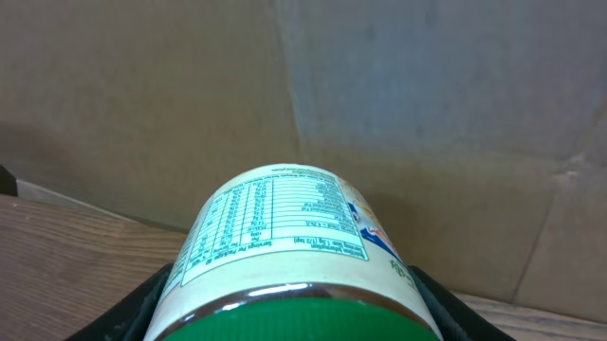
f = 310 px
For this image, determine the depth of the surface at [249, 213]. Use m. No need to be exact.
0.08 meters.
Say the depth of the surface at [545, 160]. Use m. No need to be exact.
Its depth is about 0.15 meters.
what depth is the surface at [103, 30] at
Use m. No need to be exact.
About 0.22 meters from the camera.
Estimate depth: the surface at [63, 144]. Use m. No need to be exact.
About 0.34 meters.
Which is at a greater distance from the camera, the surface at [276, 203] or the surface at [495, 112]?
That's the surface at [495, 112].
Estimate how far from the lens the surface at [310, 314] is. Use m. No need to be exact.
Depth: 0.06 meters.
